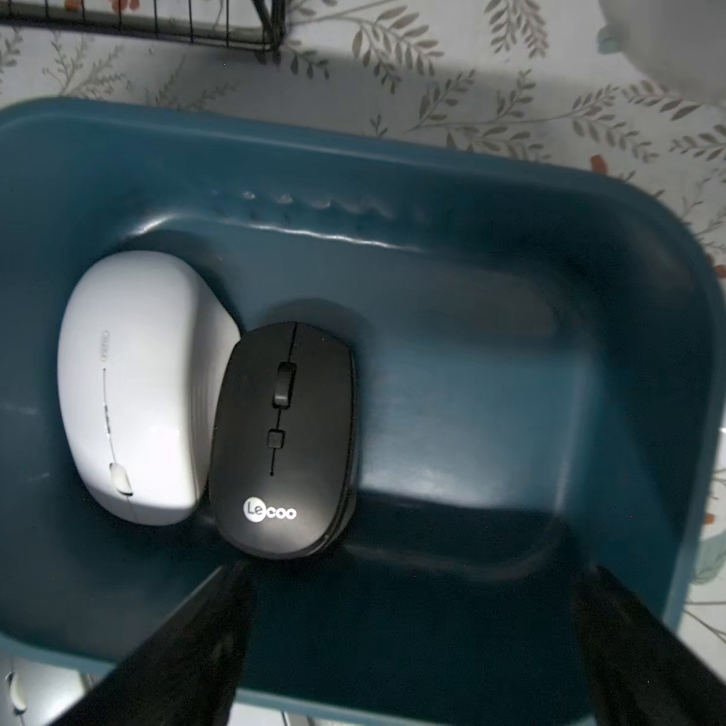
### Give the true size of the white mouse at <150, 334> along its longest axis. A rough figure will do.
0.10 m

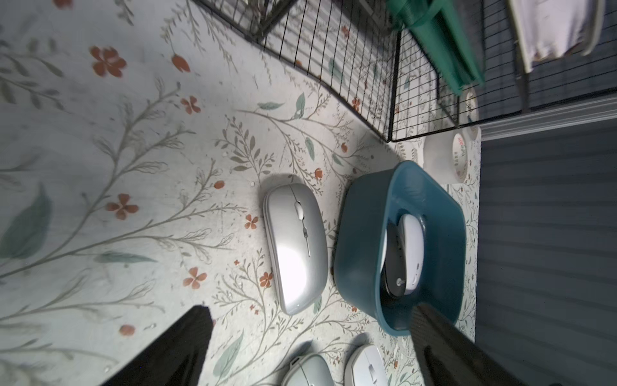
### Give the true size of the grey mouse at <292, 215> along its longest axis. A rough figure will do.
0.11 m

